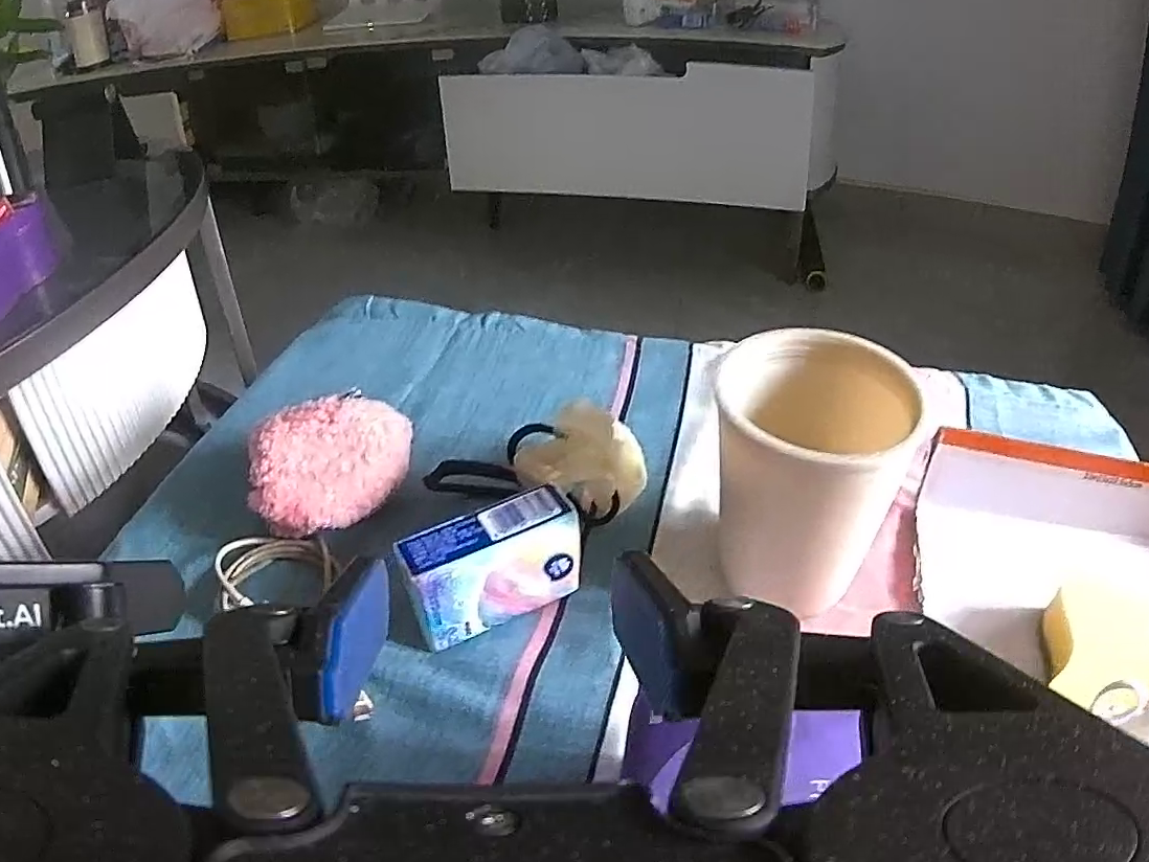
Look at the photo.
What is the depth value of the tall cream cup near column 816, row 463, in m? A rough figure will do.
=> roughly 0.25 m
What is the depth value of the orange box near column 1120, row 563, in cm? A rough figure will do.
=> roughly 29 cm
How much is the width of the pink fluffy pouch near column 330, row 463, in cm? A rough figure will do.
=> roughly 8 cm
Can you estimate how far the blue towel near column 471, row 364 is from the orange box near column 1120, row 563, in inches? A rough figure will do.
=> roughly 16 in
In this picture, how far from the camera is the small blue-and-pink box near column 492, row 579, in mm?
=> roughly 304 mm
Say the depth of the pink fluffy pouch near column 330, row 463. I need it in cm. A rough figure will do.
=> roughly 35 cm
